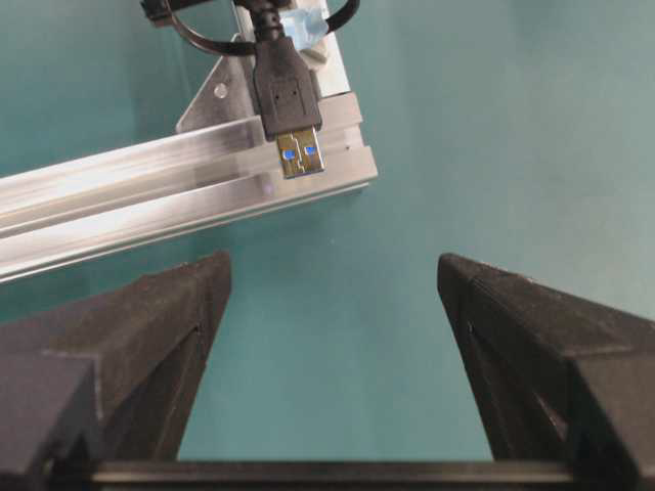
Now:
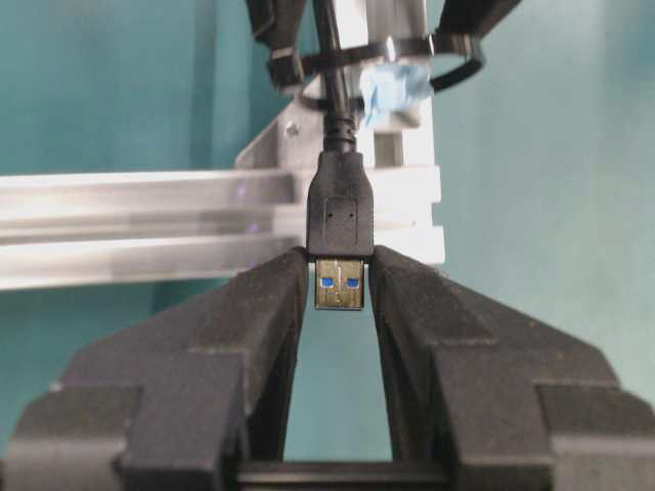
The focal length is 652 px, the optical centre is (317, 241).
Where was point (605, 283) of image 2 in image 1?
[549, 169]
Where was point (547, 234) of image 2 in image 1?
[483, 136]
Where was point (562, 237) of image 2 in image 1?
[498, 136]
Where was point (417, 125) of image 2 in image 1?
[325, 59]
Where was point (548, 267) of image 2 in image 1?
[490, 165]
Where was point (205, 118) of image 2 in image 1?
[153, 100]
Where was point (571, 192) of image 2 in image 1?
[498, 94]
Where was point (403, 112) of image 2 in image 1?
[310, 50]
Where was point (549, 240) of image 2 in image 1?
[486, 141]
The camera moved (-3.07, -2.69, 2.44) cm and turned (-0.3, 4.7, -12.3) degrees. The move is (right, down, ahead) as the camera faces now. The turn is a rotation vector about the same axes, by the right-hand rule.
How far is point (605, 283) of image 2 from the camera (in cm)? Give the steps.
Match in image 1: (549, 169)
Lens distortion: small
Without the rotation = (549, 169) rotated by (0.3, -4.7, 12.3) degrees = (501, 212)
Disparity in x = 501 - 605 = -104 px
Pixels from centre = 501 - 317 = 184 px
Depth = (focal length × move right - pixels from centre × move ahead) / disparity = (652 × (-3.07) - 184 × 2.44) / (-104) = (-2001.64 - 448.96) / (-104) = -2450.6 / (-104) = 23.6 cm
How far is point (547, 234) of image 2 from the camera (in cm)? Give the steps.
Match in image 1: (483, 136)
Lens distortion: small
Without the rotation = (483, 136) rotated by (0.3, -4.7, 12.3) degrees = (446, 166)
Disparity in x = 446 - 547 = -101 px
Pixels from centre = 446 - 317 = 129 px
Depth = (focal length × move right - pixels from centre × move ahead) / disparity = (652 × (-3.07) - 129 × 2.44) / (-101) = (-2001.64 - 314.76) / (-101) = -2316.4 / (-101) = 22.9 cm
